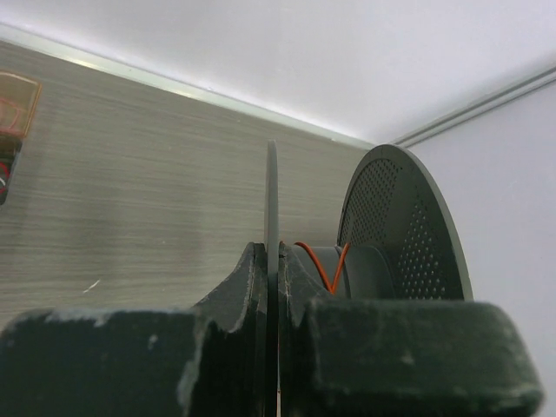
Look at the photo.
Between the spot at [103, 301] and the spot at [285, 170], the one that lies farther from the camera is the spot at [285, 170].
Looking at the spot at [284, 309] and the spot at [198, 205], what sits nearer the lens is the spot at [284, 309].
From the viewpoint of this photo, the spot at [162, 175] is 0.540 metres away.
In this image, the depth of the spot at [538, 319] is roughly 0.649 metres.
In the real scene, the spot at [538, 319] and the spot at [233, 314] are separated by 0.789 metres, point to point.
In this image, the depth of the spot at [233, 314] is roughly 0.076 metres.
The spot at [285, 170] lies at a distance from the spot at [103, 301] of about 0.407 metres.
